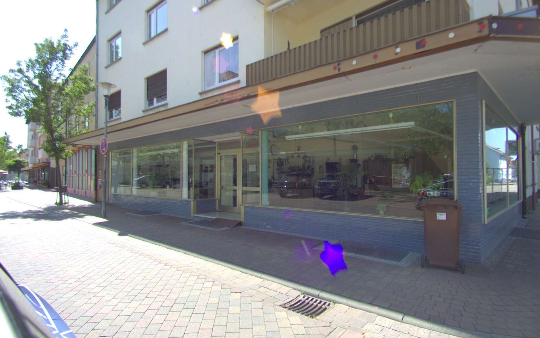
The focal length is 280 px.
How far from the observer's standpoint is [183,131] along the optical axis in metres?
10.0

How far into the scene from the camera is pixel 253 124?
7.81m

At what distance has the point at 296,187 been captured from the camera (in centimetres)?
993

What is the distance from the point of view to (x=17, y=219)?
9774mm

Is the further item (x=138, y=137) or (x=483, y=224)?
(x=138, y=137)

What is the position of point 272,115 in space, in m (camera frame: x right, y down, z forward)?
(0.18, -1.35, 7.43)

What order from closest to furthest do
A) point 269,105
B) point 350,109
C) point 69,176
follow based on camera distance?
point 350,109
point 269,105
point 69,176

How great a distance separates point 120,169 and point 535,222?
16.9 m

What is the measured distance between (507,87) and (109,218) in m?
11.6

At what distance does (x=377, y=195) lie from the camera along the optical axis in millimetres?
9806

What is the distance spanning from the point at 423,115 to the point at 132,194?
11.8m

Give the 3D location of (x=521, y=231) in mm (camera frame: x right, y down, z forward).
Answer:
(6476, 1566, 7104)

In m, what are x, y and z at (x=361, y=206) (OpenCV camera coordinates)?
(3.30, 1.27, 9.71)

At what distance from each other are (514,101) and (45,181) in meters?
46.1

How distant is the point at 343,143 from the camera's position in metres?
11.7

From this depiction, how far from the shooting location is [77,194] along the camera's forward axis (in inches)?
839

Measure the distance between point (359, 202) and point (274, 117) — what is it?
450 centimetres

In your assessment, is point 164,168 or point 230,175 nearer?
point 230,175

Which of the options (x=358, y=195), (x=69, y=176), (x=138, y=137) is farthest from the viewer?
(x=69, y=176)

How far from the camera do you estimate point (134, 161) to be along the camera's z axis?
1272 centimetres

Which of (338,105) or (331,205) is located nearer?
(338,105)

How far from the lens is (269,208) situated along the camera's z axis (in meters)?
7.43

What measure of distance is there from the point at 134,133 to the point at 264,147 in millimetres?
6552
